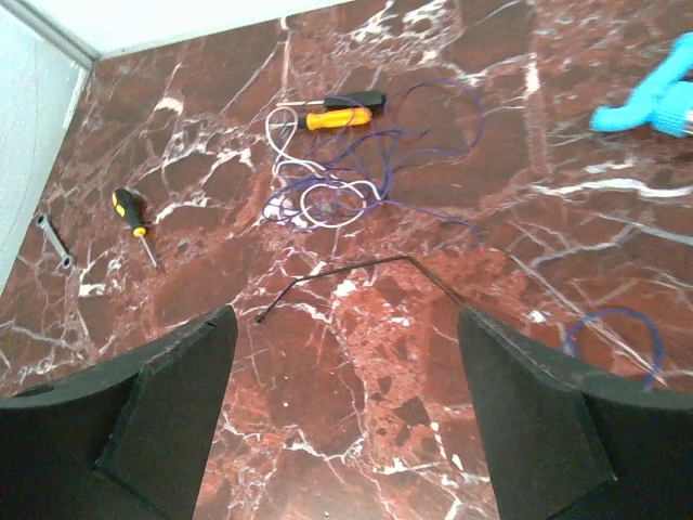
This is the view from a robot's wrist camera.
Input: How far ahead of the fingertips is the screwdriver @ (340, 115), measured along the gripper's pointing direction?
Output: Approx. 338 mm.
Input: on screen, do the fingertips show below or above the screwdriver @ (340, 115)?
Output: Below.
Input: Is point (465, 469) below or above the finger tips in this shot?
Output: Below.
